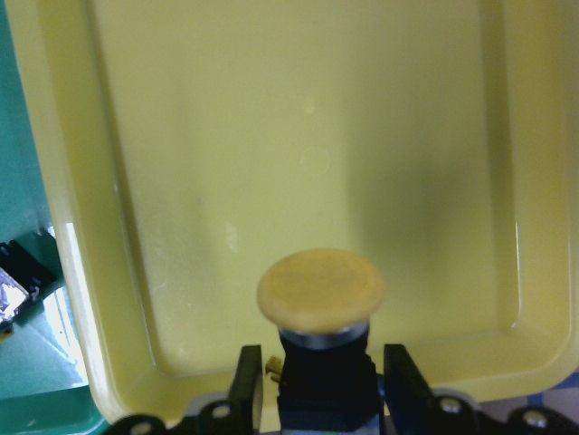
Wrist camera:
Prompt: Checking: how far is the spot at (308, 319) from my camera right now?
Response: Measured from the camera, the spot at (308, 319) is 130 mm away.

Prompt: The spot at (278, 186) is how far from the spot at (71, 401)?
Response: The spot at (71, 401) and the spot at (278, 186) sit about 168 mm from each other.

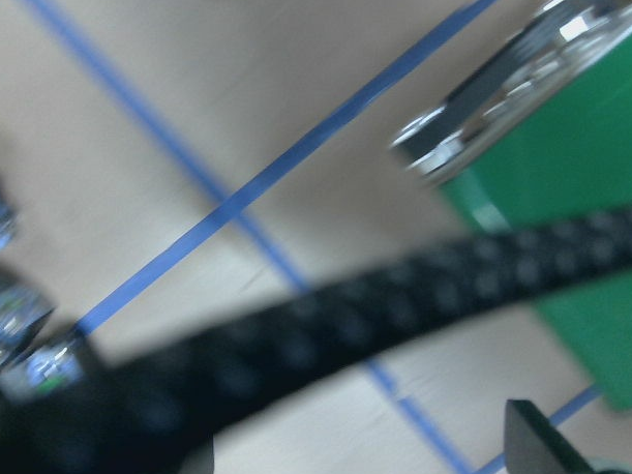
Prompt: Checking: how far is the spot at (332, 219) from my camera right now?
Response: Measured from the camera, the spot at (332, 219) is 281 mm away.

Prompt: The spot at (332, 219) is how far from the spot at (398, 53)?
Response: The spot at (398, 53) and the spot at (332, 219) sit about 100 mm from each other.

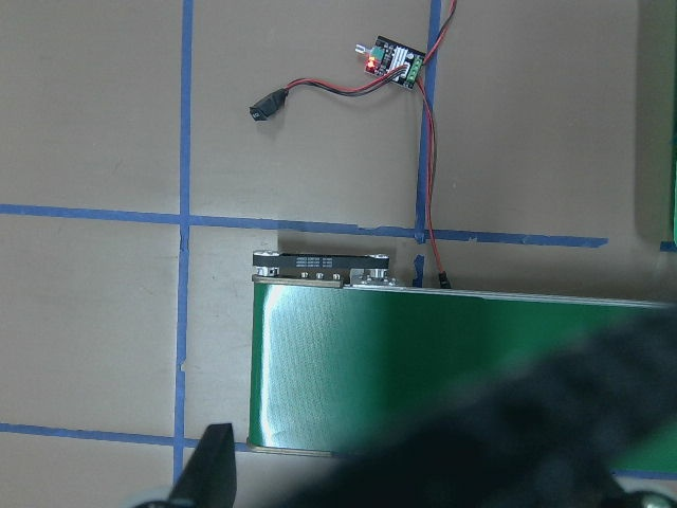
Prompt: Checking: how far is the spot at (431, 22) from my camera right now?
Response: Measured from the camera, the spot at (431, 22) is 473 mm away.

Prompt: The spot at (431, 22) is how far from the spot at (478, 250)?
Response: The spot at (478, 250) and the spot at (431, 22) sit about 226 mm from each other.

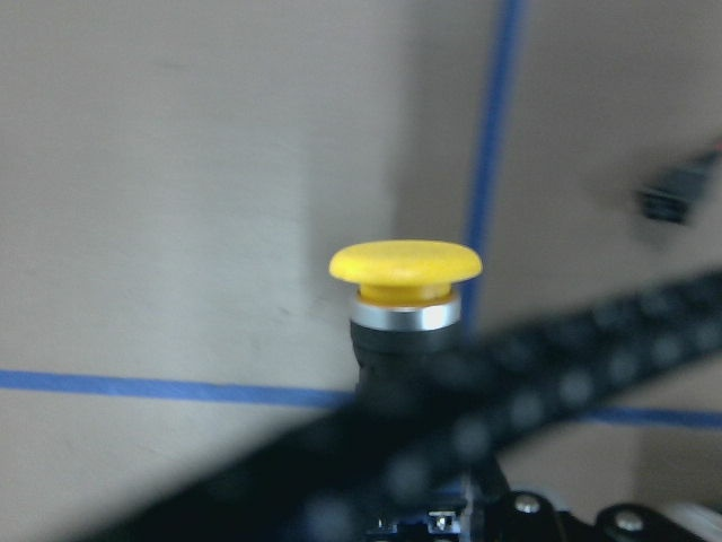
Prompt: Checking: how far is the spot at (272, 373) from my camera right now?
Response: Measured from the camera, the spot at (272, 373) is 256 mm away.

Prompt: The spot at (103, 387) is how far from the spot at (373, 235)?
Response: The spot at (373, 235) and the spot at (103, 387) sit about 153 mm from each other.

